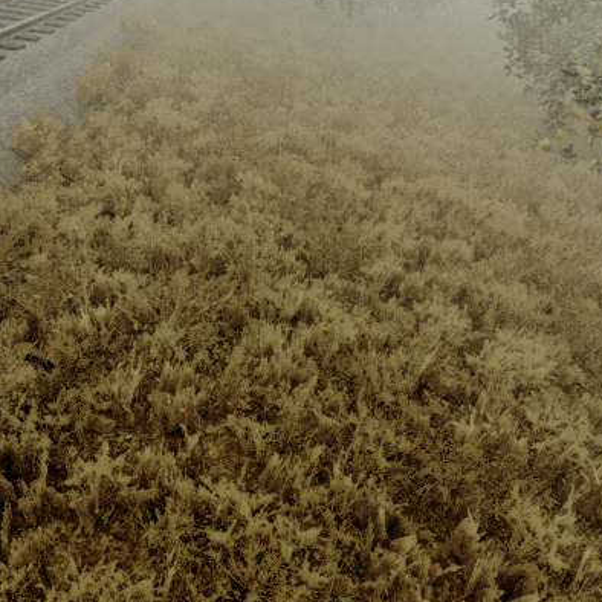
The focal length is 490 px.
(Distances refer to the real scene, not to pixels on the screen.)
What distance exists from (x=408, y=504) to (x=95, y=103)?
7.85m

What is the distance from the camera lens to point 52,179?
5.37 metres

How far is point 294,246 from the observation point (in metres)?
5.77

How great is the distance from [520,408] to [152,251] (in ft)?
11.6

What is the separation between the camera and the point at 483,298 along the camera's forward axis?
541cm

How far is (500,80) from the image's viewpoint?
50.3 ft

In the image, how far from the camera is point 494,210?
6691 mm

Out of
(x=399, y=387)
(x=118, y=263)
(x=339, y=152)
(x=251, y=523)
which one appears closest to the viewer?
(x=251, y=523)

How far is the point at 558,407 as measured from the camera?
4.06 m

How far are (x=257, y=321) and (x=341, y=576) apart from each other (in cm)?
212

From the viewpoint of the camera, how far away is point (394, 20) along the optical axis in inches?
1050

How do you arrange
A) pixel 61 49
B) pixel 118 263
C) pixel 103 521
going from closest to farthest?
1. pixel 103 521
2. pixel 118 263
3. pixel 61 49

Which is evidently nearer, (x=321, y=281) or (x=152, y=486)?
(x=152, y=486)

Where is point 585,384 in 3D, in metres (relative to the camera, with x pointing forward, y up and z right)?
(5.00, -0.74, 2.66)

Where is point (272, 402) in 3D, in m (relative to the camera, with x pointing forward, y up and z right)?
(3.55, -0.70, -0.21)

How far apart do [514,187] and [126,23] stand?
11146 mm

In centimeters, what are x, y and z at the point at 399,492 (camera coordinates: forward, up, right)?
(363, -130, 66)

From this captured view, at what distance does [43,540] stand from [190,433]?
3.66 ft

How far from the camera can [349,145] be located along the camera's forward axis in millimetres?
7294

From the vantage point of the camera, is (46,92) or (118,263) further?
(46,92)

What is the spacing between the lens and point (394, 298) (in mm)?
5064

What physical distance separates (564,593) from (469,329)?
2.15m

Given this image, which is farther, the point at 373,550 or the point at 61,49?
the point at 61,49
